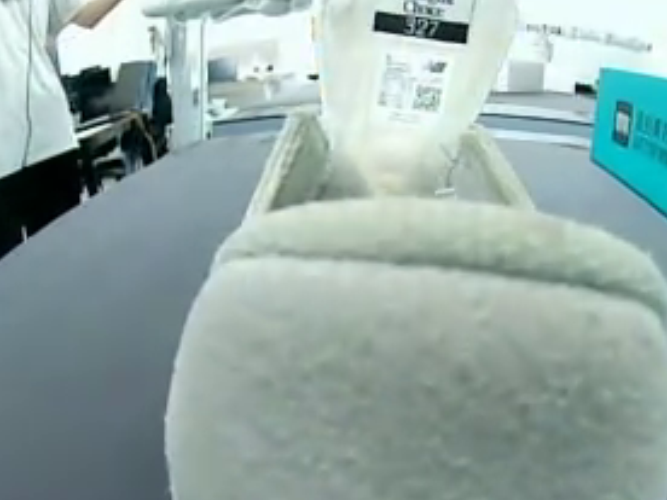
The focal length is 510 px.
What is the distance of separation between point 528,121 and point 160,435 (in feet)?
3.79

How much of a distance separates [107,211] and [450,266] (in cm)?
56.8

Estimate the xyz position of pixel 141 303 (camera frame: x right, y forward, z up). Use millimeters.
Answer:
(-122, 307, -28)

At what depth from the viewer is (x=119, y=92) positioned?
223.5 cm

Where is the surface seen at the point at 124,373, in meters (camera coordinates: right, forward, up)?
(-0.107, 0.236, -0.056)

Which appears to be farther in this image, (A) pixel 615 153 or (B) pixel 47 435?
(A) pixel 615 153

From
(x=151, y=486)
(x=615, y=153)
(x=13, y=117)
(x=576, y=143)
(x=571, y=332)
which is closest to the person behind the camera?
(x=571, y=332)

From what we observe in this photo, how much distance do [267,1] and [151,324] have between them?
1.65 meters

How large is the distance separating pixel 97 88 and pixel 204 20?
9.594ft

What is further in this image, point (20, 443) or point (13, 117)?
point (13, 117)

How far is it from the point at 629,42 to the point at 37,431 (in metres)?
4.44

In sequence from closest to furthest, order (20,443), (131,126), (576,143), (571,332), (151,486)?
(571,332) < (151,486) < (20,443) < (576,143) < (131,126)

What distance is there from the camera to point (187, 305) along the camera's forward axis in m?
0.29

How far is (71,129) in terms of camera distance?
1.19m

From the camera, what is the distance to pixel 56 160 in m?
1.15

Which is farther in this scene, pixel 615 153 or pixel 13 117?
pixel 13 117

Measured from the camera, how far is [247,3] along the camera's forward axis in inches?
68.04

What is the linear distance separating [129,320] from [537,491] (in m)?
0.28

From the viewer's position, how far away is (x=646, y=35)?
3.52 m

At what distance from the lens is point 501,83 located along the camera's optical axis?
5.901 ft

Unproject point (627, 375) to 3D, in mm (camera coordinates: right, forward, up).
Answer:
(30, 45, -12)

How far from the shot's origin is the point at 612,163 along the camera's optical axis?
1.847 feet

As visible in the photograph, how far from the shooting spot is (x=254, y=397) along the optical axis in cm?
5.1
